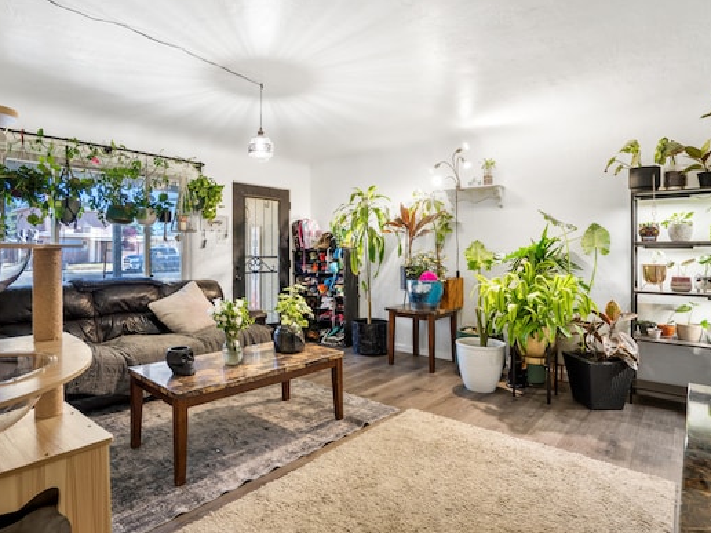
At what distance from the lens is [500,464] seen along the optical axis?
97.5 inches

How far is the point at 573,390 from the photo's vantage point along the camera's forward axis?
11.6ft

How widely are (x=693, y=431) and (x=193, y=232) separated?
4370 millimetres

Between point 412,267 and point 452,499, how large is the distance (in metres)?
2.72

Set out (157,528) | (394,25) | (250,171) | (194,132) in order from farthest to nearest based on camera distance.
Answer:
(250,171) → (194,132) → (394,25) → (157,528)

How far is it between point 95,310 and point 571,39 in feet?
12.9

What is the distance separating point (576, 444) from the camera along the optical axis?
2.79 m

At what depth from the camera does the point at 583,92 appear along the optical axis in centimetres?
346

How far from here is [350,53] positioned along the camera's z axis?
8.79 ft

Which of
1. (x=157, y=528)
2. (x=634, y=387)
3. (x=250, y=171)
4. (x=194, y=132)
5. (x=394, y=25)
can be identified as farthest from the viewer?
(x=250, y=171)

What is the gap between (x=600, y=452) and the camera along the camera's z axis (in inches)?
106

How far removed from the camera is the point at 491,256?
4276mm

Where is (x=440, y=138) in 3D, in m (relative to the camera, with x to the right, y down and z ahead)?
(0.90, -1.38, 4.85)

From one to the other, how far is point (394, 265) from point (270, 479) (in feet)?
11.3

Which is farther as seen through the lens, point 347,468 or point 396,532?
point 347,468

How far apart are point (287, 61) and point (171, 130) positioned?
2.03 m

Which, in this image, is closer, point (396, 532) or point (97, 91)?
point (396, 532)

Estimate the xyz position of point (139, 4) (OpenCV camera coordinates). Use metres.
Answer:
(-1.06, -1.28, 2.10)

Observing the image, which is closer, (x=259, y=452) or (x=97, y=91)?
(x=259, y=452)

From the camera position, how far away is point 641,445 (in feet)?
9.19

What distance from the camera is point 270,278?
565cm

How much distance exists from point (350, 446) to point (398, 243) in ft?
9.76

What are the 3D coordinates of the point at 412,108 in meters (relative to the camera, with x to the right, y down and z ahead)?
(0.47, -1.34, 3.79)
